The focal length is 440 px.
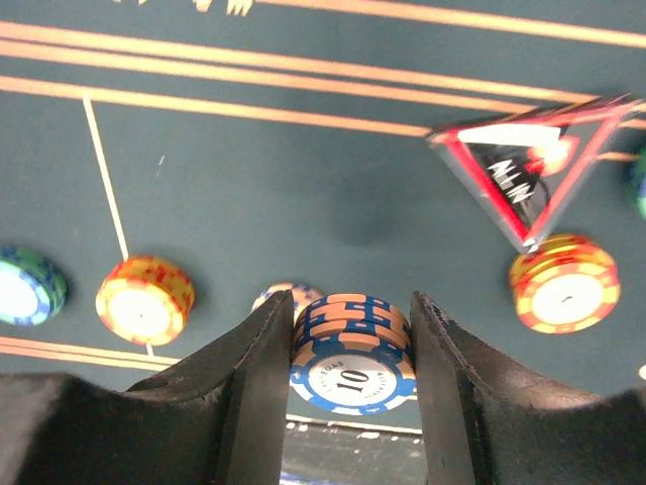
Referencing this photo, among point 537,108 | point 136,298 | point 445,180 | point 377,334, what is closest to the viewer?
point 377,334

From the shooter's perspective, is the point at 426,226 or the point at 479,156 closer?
the point at 479,156

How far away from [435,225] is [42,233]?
0.182 metres

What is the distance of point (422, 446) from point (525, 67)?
0.761 feet

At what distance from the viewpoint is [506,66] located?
0.481ft

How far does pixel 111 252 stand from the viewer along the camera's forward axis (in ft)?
0.711

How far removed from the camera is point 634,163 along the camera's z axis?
0.519ft

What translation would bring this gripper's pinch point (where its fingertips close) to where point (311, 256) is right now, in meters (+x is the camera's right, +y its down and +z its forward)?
(-0.015, -0.022, 0.055)

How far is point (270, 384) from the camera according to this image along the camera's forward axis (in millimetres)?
103

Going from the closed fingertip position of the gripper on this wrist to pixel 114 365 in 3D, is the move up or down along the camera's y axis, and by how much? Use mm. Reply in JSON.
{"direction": "down", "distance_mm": 44}

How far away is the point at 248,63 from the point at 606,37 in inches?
4.78

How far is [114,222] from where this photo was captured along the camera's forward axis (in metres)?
0.206

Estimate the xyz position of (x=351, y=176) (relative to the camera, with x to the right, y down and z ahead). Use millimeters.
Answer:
(12, -27, 178)

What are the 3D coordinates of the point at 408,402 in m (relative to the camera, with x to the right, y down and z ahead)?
(0.051, 0.095, 0.255)

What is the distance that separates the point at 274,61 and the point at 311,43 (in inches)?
0.58

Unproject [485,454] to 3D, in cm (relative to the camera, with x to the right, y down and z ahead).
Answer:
(2.5, 3.3, 6.5)

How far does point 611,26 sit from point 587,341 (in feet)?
0.487

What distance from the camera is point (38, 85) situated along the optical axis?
0.174m

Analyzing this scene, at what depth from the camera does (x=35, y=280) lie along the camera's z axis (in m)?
0.216

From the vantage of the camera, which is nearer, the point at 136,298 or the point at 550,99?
the point at 550,99

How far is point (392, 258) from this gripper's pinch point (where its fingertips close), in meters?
0.059

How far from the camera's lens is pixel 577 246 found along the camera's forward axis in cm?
17.3

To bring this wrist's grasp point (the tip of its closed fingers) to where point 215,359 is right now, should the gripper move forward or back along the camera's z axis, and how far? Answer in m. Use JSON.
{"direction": "back", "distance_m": 0.058}

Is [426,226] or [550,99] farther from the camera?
[426,226]

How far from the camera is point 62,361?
0.270 metres

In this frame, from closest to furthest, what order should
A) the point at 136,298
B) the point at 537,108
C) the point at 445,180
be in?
the point at 537,108 < the point at 445,180 < the point at 136,298
